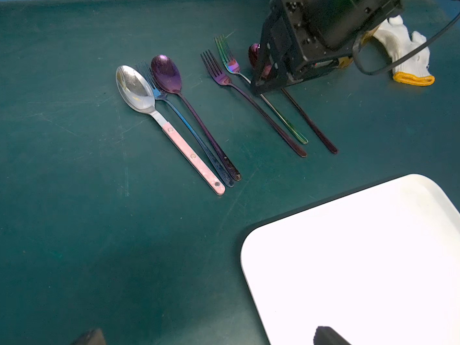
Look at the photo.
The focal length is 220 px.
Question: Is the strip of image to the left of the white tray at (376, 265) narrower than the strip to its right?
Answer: No.

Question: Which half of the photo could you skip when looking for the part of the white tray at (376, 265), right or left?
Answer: Left.

